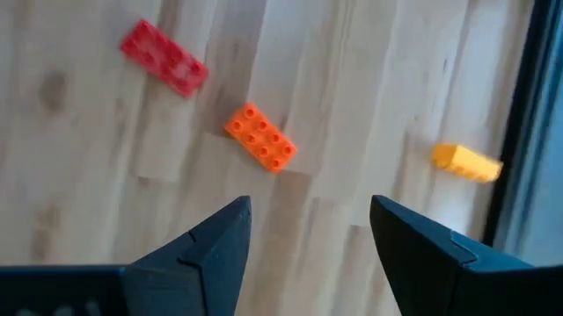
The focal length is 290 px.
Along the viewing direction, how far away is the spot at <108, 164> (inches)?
9.4
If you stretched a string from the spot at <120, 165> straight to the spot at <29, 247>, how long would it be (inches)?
3.8
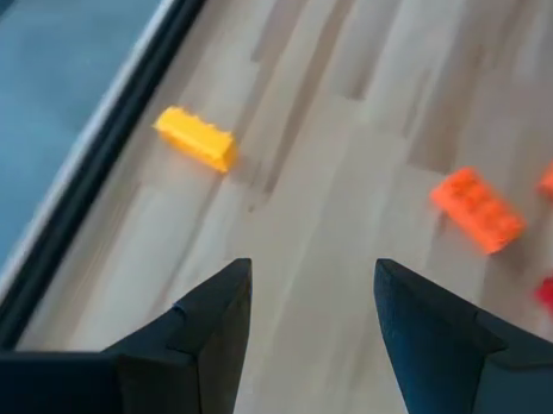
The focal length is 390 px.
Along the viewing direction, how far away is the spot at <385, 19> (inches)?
14.6
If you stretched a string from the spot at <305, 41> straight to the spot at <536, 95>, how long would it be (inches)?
8.5
